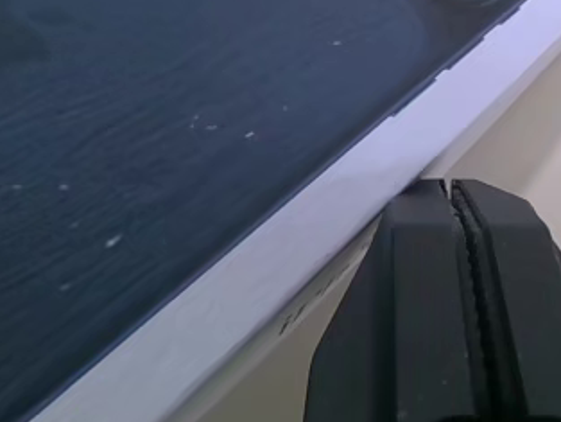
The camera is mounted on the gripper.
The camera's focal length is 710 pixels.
**How far is pixel column 282, row 49 from me, looking through this camera (inches)? Leave out the unit.**
3.8

**From the camera, how far is pixel column 9, row 112 (inches)? Leave out the unit.**
3.4

**What is the depth value of pixel column 334, row 252 (inches)? Leave out the unit.**
3.4

**what's the real distance pixel column 334, row 252 to pixel column 60, row 374
Give it in inches. Leave out the unit.**
1.3

